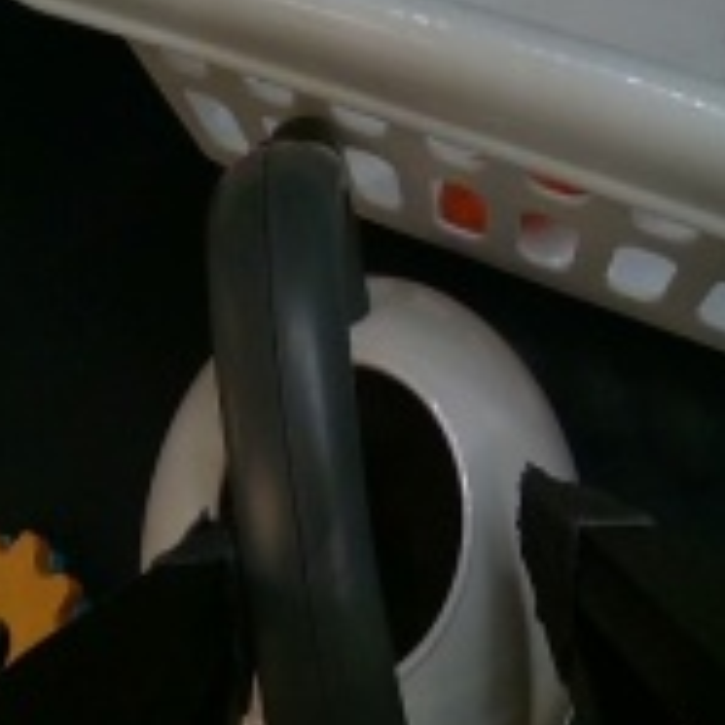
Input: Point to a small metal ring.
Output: I don't see the small metal ring anywhere in the frame.
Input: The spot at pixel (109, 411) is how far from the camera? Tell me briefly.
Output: Roughly 24.8 centimetres.
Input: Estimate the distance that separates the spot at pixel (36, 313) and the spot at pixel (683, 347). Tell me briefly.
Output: Roughly 21.2 centimetres in a straight line.
